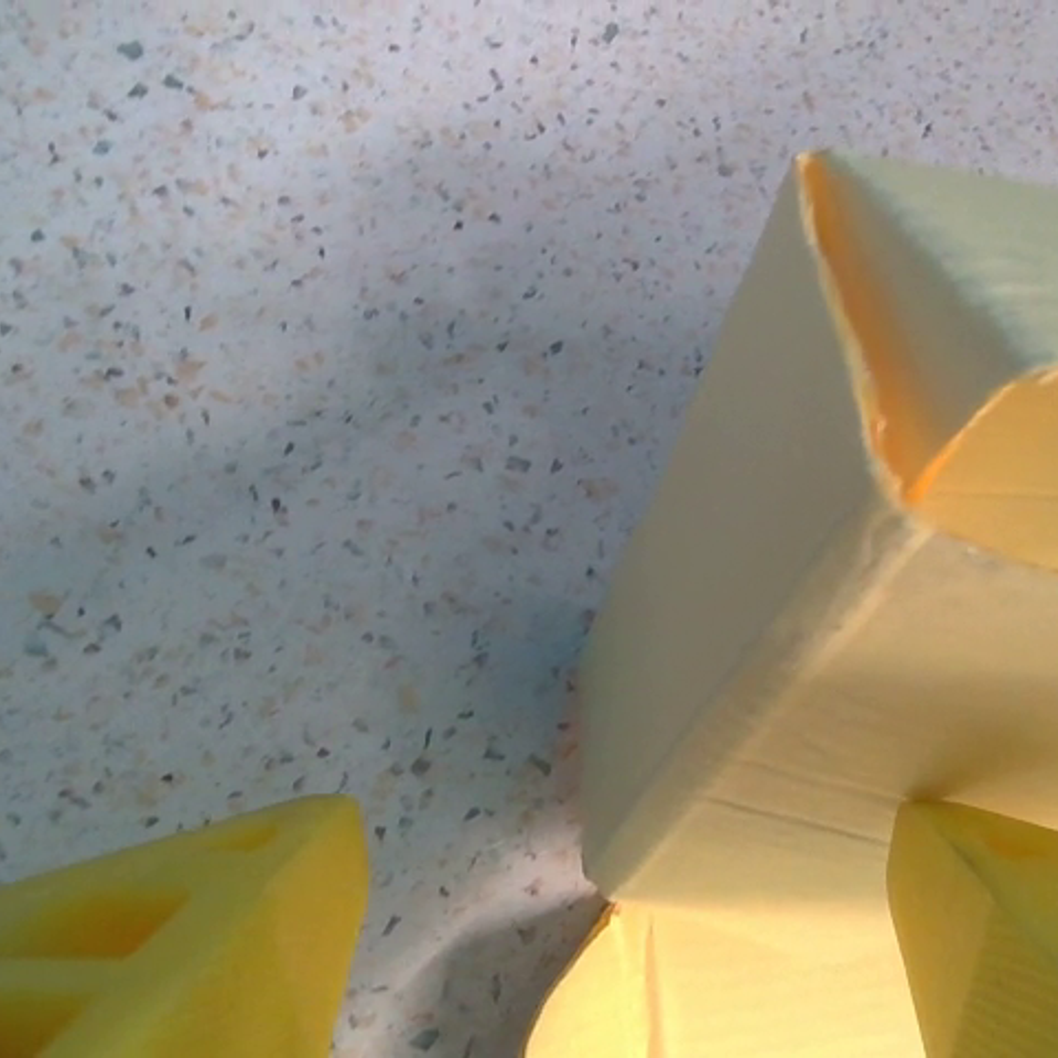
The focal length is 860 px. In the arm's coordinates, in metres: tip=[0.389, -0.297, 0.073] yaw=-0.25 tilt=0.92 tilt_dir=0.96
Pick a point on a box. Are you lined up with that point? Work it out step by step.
Box: at (836, 662)
Going straight down, the gripper lands at: (482, 848)
Offset right in the image ≈ 0.007 m
Offset up in the image ≈ 0.014 m
Image right, in the arm's axes = (cos(yaw), sin(yaw)) = (cos(-0.25), sin(-0.25)) = (0.969, -0.247)
Image up, in the arm's axes = (-sin(yaw), cos(yaw)) = (0.247, 0.969)
Move = offset right · image right + offset up · image up = 0.007 · (0.969, -0.247) + 0.014 · (0.247, 0.969) = (0.010, 0.012) m
Target = tip + move = (0.389, -0.297) + (0.010, 0.012) = (0.399, -0.285) m
Length of the move = √(0.010² + 0.012²) = 0.016 m
Lined up (within 0.02 m)? 0.016 < 0.02, so yes
